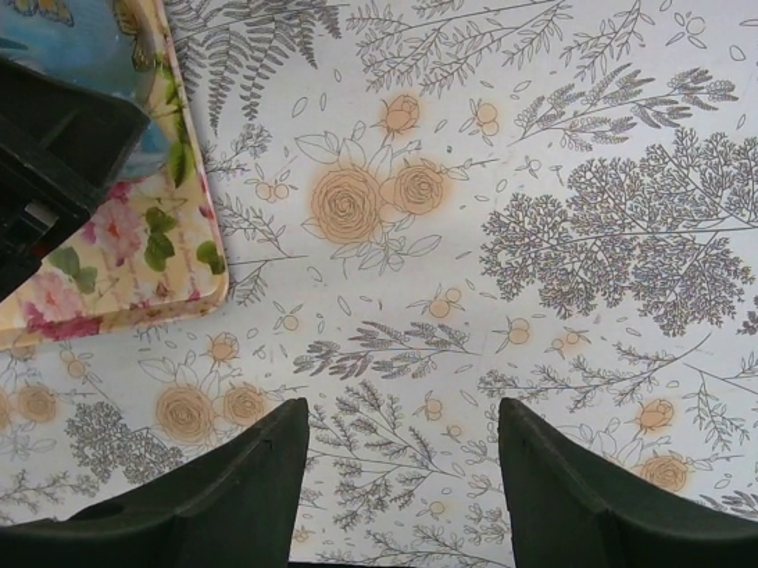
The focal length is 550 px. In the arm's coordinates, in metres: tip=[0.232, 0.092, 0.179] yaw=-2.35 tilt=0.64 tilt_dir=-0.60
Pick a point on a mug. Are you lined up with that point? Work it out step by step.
Mug: at (93, 45)
Spot straight below the gripper: (445, 300)
Error right in the image: about -0.152 m
Error up in the image: about 0.123 m
Image right, in the arm's axes = (cos(yaw), sin(yaw)) = (cos(-2.35), sin(-2.35)) = (-0.703, -0.711)
Image up, in the arm's axes = (-sin(yaw), cos(yaw)) = (0.711, -0.703)
Move = error right * image right + error up * image up = -0.152 * (-0.703, -0.711) + 0.123 * (0.711, -0.703) = (0.194, 0.022) m
New position = tip + move = (0.232, 0.092) + (0.194, 0.022) = (0.426, 0.114) m
Distance to move = sqrt(0.194^2 + 0.022^2) = 0.195 m
Lined up (within 0.02 m)? 0.195 >= 0.02, so no
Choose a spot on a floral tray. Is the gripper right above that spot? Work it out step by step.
Floral tray: at (146, 263)
Spot straight below the gripper: (445, 300)
Error right in the image: about -0.178 m
Error up in the image: about 0.019 m
Image right, in the arm's axes = (cos(yaw), sin(yaw)) = (cos(-2.35), sin(-2.35)) = (-0.703, -0.711)
Image up, in the arm's axes = (-sin(yaw), cos(yaw)) = (0.711, -0.703)
Move = error right * image right + error up * image up = -0.178 * (-0.703, -0.711) + 0.019 * (0.711, -0.703) = (0.139, 0.113) m
New position = tip + move = (0.232, 0.092) + (0.139, 0.113) = (0.371, 0.205) m
Distance to move = sqrt(0.139^2 + 0.113^2) = 0.179 m
Lined up (within 0.02 m)? 0.179 >= 0.02, so no
